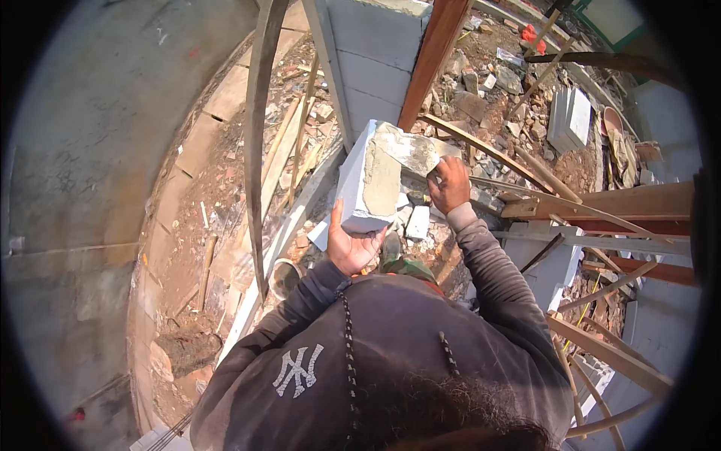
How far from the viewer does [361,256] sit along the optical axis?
45.7cm

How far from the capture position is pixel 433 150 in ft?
1.43

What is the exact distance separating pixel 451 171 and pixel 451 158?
39 mm

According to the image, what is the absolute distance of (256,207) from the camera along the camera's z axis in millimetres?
640

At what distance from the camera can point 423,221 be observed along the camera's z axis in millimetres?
1412

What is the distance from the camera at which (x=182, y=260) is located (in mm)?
1682

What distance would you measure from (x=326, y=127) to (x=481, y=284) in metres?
1.57

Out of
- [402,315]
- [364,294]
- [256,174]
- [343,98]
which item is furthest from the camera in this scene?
[343,98]

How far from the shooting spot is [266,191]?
157.8 cm

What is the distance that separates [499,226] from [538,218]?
1.412 feet

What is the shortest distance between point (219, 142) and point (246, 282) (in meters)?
1.27

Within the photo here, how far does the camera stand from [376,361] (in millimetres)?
200

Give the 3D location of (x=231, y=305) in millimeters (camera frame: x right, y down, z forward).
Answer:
(-989, 626, 1571)

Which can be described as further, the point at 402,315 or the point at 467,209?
the point at 467,209

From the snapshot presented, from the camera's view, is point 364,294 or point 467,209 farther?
point 467,209

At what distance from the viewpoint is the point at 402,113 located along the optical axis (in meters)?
0.70

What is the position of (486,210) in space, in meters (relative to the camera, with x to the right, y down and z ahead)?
(0.840, -0.103, 1.325)

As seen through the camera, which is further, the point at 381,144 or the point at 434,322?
the point at 381,144

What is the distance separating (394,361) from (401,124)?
759mm

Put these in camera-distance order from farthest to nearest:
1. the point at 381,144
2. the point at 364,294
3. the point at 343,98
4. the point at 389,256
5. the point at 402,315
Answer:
the point at 389,256
the point at 343,98
the point at 381,144
the point at 364,294
the point at 402,315

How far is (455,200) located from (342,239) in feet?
0.82

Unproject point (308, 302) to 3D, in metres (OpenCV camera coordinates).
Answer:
(-0.088, 0.140, 0.407)

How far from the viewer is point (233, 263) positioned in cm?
143.6
